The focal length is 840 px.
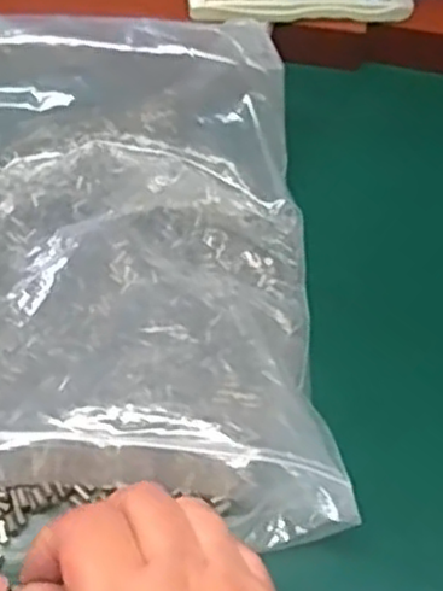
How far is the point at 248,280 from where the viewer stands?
0.374 m

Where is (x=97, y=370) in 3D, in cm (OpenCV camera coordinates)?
(-5.2, 3.2, 34.6)

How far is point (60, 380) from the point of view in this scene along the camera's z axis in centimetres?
34.3

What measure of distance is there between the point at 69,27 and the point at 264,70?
3.65 inches

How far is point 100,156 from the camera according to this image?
40.1 centimetres

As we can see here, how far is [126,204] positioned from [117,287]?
40 mm

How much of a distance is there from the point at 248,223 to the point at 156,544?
0.596ft

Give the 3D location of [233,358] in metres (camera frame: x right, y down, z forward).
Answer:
(0.005, 0.027, 0.349)

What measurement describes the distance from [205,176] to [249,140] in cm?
2.7

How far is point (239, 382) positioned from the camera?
13.59 inches

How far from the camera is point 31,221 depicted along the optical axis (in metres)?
0.370

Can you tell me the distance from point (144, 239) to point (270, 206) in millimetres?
69

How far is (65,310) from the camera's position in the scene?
0.360m

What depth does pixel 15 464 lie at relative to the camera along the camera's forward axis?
0.313 m

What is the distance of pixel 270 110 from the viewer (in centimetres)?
41.1

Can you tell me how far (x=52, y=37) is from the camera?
0.379 metres

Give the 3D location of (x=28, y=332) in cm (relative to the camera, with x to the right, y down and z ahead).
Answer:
(-8.2, 1.6, 35.1)
